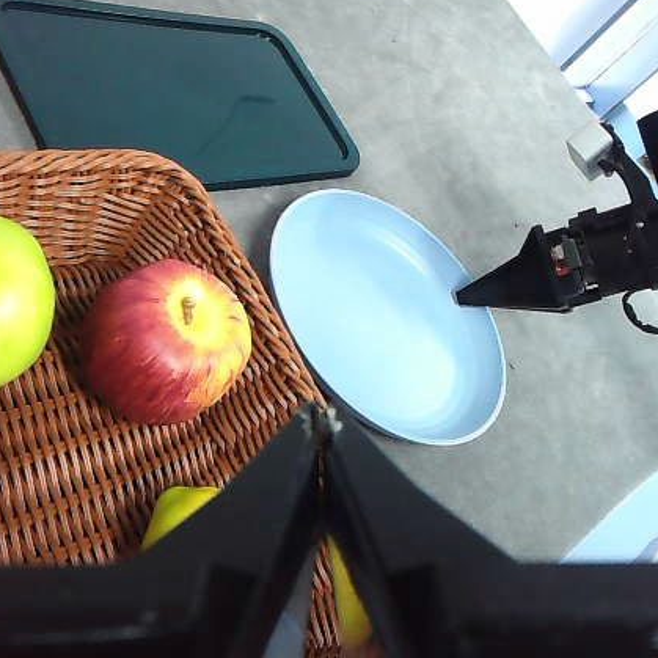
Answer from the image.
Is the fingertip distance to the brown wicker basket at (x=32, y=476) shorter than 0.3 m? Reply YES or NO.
YES
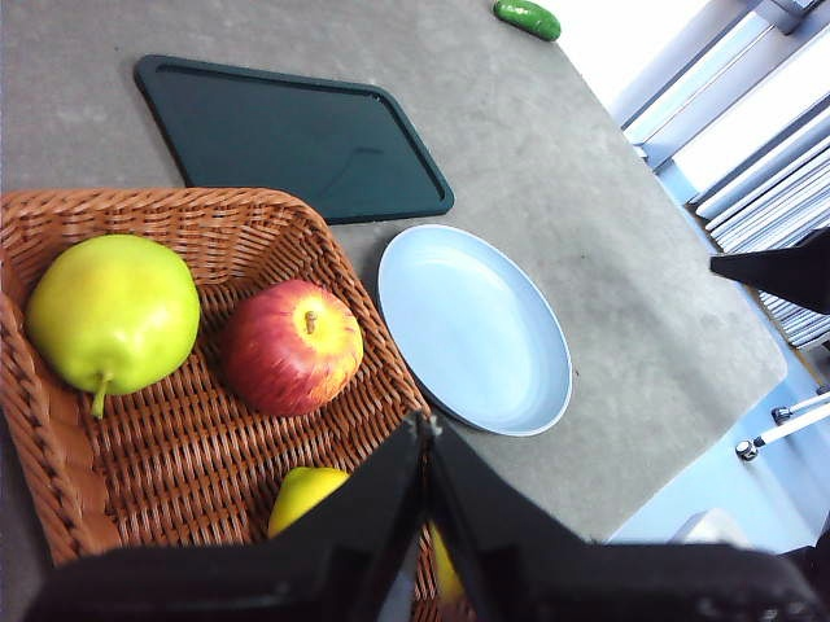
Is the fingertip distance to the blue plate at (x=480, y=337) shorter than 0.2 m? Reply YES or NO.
NO
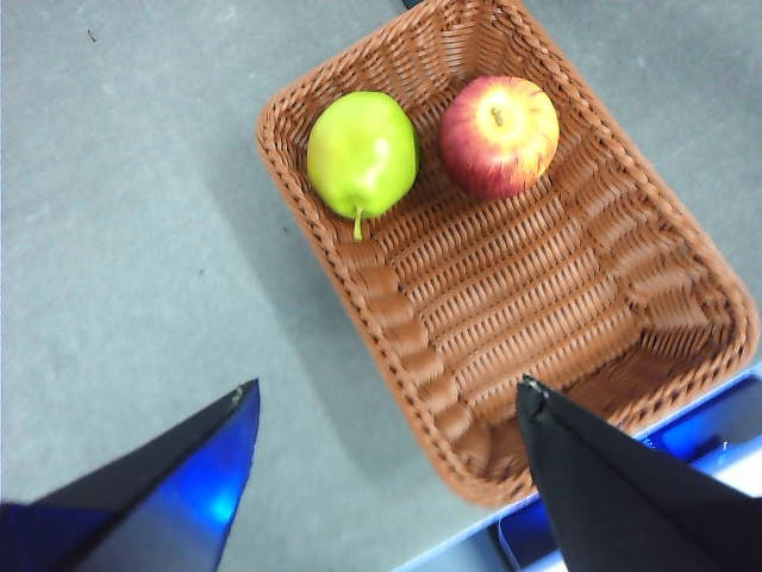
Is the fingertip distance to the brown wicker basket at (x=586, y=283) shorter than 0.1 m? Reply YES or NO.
NO
